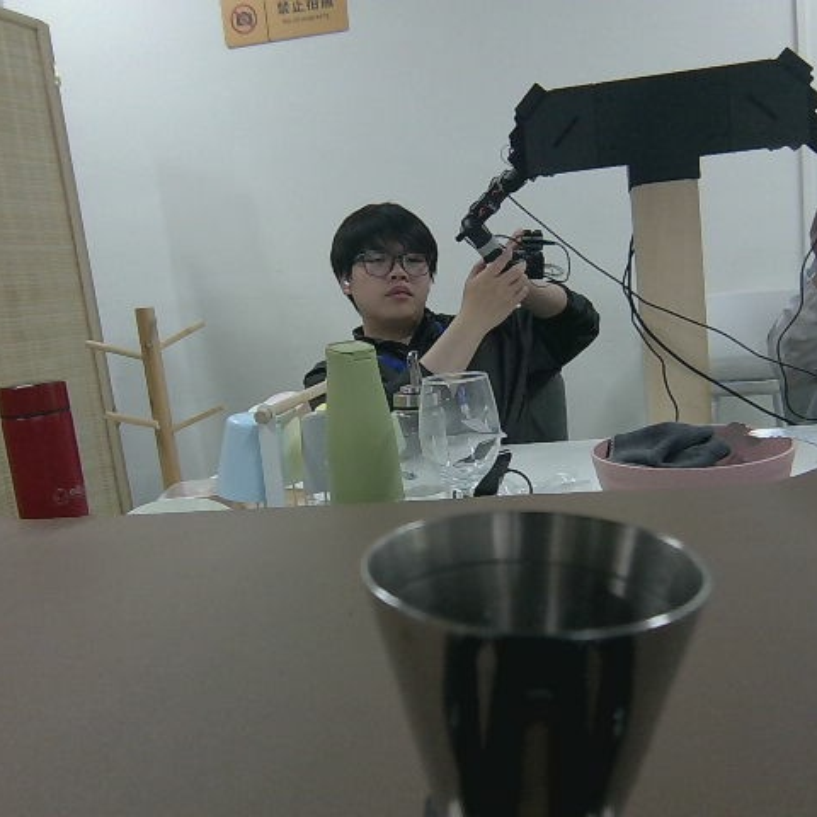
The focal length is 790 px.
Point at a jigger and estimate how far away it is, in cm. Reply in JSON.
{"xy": [572, 688], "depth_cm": 15.7}
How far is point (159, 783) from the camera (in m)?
0.30
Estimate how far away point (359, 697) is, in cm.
35.6
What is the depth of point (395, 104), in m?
2.49
